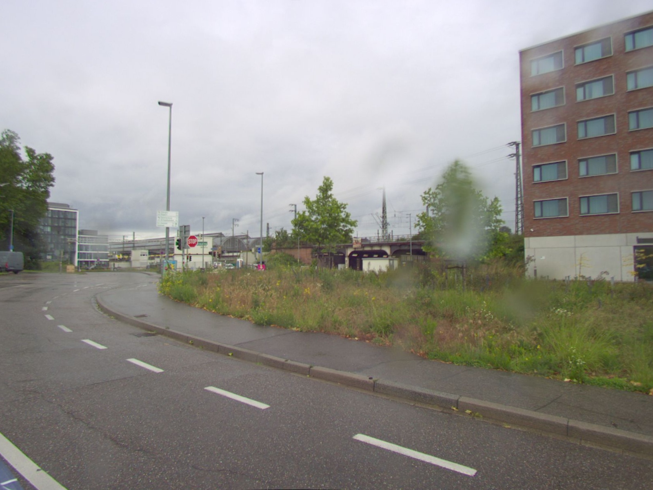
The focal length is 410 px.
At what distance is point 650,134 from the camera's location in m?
31.6

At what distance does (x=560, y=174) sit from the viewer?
1378 inches

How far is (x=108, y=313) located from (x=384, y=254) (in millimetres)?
67418

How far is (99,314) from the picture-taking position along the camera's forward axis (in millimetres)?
10552

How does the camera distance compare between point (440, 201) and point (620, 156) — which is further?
point (620, 156)

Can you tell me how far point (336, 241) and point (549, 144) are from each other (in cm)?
2314

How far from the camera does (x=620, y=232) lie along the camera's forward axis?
107 ft

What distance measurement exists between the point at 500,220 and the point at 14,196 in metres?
75.3

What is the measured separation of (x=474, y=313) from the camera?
365 inches

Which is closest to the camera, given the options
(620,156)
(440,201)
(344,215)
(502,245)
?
(502,245)

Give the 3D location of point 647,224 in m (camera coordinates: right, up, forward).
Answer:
(23.39, 1.48, 31.56)

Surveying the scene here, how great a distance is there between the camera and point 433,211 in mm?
17247

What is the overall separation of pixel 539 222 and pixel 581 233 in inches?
122

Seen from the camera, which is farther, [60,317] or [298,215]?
[298,215]

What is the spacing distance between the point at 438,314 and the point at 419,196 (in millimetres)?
8234

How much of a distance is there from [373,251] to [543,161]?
103ft

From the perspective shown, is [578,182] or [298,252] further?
[298,252]

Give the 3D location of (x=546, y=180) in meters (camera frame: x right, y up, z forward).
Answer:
(18.44, 5.30, 35.73)

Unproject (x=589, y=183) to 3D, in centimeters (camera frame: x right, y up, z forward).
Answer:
(2066, 475, 3370)

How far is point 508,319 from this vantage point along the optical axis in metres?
9.04

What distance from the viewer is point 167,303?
14.0 m

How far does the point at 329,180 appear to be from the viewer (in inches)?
973

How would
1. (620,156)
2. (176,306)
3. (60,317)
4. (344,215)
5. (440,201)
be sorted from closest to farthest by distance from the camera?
1. (60,317)
2. (176,306)
3. (440,201)
4. (344,215)
5. (620,156)
